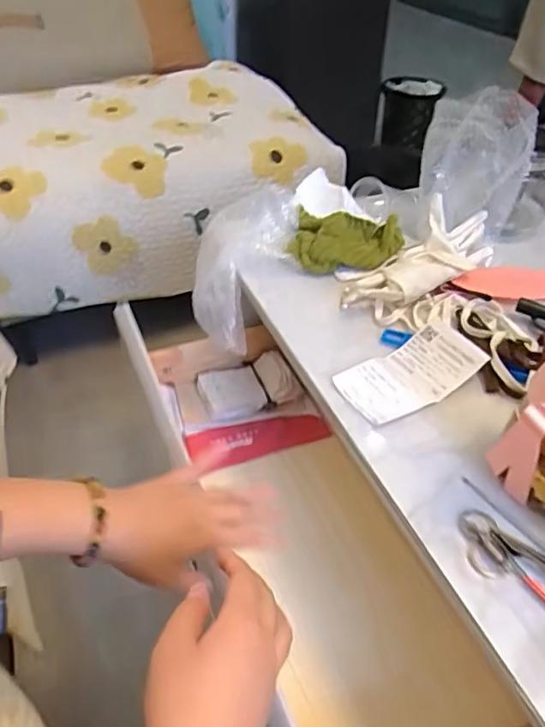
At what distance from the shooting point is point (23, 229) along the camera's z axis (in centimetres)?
113.0

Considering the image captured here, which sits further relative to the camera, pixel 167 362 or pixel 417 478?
pixel 167 362

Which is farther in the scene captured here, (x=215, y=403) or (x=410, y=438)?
(x=215, y=403)

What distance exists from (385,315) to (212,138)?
0.791 m

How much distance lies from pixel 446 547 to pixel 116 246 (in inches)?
38.72

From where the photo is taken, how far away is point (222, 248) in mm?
754

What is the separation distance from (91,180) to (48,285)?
9.38 inches

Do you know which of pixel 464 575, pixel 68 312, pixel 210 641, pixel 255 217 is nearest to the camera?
pixel 210 641

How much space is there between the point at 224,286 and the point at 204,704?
52.6 cm

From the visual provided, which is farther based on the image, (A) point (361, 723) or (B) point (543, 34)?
(B) point (543, 34)

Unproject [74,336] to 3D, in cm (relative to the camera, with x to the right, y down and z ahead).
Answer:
(-46.5, -6.3, 134.7)

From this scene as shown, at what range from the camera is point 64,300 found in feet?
4.098

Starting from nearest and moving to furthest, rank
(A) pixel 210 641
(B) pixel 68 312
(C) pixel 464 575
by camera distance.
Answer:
(A) pixel 210 641 < (C) pixel 464 575 < (B) pixel 68 312

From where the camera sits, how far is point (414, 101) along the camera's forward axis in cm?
231.4

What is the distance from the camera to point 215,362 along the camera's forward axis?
2.769 ft

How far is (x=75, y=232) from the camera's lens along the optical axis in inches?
46.30

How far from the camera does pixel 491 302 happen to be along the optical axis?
0.674 m

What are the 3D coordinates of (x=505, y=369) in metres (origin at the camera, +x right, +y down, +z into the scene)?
(0.235, 0.006, 0.578)

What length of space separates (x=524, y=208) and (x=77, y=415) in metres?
0.973

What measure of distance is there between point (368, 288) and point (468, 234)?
0.169 metres

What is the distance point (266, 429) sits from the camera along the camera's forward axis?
2.641 ft

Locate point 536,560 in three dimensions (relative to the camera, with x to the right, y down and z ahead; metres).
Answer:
(0.202, 0.150, 0.438)

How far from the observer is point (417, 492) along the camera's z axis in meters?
0.484
